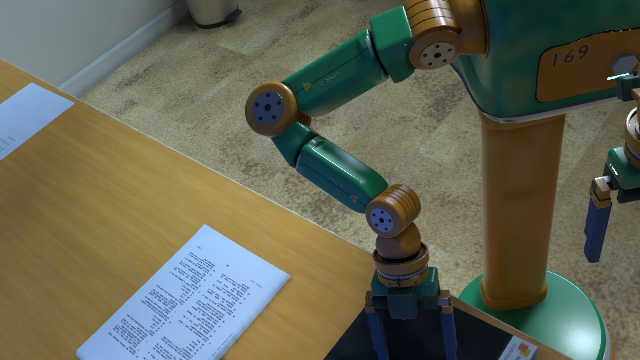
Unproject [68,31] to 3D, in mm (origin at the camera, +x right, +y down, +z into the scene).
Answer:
(-1169, -690, 2735)

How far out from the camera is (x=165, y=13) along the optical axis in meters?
3.087

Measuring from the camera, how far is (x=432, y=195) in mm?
2000

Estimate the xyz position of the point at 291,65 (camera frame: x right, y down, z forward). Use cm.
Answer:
(-13.0, -52.3, 268.9)

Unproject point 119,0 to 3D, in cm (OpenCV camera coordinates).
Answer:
(-97.9, -87.7, 287.5)

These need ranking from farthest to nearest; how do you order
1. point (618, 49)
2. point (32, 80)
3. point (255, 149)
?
point (255, 149)
point (32, 80)
point (618, 49)

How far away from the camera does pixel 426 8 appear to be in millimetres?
692

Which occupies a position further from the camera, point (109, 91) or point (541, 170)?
point (109, 91)

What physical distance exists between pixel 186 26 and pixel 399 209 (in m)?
2.712

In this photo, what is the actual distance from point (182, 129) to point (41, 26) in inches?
31.91

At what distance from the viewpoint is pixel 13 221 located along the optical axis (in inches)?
47.51

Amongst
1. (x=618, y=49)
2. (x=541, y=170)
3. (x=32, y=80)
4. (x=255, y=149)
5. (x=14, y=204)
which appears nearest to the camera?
(x=618, y=49)

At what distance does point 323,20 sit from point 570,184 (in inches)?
58.81

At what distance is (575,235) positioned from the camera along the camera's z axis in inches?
70.09

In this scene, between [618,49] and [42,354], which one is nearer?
[618,49]

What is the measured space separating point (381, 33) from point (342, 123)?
1638mm

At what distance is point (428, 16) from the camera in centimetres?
68.5

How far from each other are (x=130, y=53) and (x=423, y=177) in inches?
69.09

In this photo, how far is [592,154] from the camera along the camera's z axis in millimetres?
1978

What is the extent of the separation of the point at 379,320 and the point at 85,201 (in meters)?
0.716

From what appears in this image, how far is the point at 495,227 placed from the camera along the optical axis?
1.227 m

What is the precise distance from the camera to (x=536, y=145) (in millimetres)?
1055

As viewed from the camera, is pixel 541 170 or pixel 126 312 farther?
pixel 541 170
